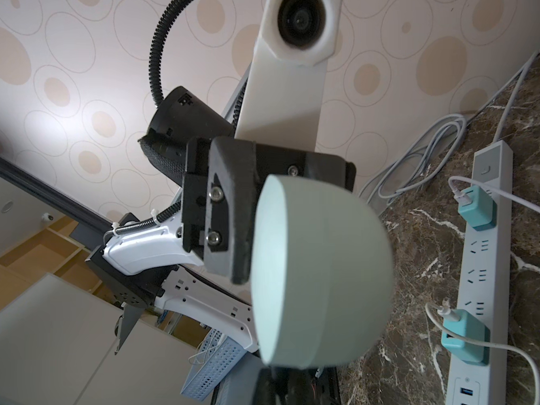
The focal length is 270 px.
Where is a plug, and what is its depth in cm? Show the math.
Position in the image: (478, 212)
Edges: (464, 190), (492, 227)
Apparent size = √((492 − 464)² + (227 − 190)²) = 46 px
True size ≈ 6.2 cm
Distance from the camera = focal length × true size ÷ apparent size = 270 × 6.2 ÷ 46 = 36.4 cm
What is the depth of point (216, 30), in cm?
56.7
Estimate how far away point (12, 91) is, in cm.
63.0
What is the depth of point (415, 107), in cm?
62.3
